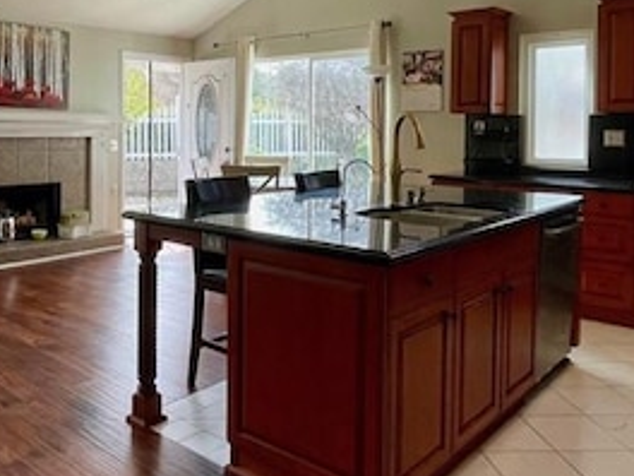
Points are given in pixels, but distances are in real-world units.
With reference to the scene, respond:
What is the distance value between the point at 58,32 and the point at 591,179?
505 centimetres

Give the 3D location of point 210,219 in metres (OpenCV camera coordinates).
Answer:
(-0.43, -0.08, 2.47)

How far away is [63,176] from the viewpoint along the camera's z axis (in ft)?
20.7

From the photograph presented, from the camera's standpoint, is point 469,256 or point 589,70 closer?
point 469,256

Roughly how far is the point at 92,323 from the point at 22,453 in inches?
65.0

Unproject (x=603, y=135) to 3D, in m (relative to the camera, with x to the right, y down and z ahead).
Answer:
(2.11, -0.81, 5.03)

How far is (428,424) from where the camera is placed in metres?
2.38

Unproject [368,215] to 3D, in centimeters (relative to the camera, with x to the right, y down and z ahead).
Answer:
(21, -12, 288)

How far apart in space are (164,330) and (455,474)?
6.81ft

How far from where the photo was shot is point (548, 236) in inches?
127

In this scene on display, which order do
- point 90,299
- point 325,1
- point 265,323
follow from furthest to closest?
point 325,1
point 90,299
point 265,323

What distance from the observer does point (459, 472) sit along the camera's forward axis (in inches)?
104

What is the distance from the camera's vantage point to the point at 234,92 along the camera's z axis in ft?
22.9

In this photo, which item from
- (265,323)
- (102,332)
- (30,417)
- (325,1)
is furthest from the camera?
(325,1)

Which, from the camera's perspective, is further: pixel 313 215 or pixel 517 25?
pixel 517 25

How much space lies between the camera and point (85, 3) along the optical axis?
5820mm

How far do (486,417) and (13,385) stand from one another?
7.14 ft

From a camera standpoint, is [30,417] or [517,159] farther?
[517,159]

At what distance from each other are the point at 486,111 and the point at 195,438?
12.0ft

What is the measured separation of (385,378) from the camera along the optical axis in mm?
2091

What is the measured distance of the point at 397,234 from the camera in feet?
7.63

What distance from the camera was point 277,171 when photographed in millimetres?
6154

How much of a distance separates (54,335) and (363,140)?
3.58 meters
